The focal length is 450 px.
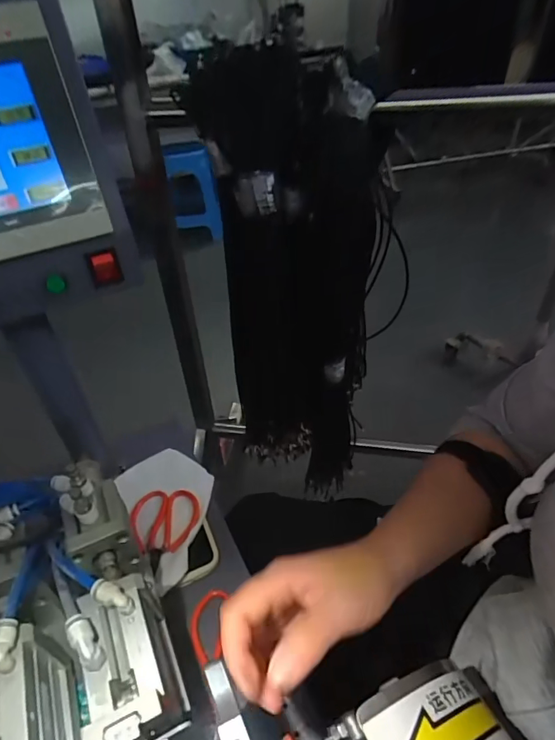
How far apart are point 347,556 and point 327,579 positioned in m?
0.024

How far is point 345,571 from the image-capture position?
0.856ft

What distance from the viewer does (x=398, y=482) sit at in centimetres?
138.6

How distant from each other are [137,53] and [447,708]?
82.9 centimetres

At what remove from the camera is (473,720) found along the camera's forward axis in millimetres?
252

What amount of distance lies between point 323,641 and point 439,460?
184 millimetres

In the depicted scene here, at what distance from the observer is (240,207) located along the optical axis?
2.078 ft

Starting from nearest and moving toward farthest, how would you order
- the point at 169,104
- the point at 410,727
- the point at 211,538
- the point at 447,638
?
the point at 410,727, the point at 447,638, the point at 211,538, the point at 169,104

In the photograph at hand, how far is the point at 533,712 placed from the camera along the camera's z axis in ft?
0.864

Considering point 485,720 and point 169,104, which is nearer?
point 485,720

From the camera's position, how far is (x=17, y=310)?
379 millimetres

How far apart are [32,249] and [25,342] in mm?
99

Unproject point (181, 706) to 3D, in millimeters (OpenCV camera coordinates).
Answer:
(-62, 219, 280)

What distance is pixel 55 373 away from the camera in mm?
448

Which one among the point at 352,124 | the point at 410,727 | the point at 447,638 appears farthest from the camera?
the point at 352,124

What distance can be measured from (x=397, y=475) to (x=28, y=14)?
1331 mm

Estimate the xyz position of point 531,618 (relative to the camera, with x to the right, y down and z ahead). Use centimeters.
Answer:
(17.9, 17.6, 31.2)

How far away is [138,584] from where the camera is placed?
291 mm

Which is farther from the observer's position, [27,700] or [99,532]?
[99,532]

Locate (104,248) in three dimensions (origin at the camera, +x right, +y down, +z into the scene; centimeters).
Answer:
(-14.6, -10.1, 37.5)

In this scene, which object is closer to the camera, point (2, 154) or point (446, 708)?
point (446, 708)

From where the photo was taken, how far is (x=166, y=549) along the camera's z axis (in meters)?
0.464
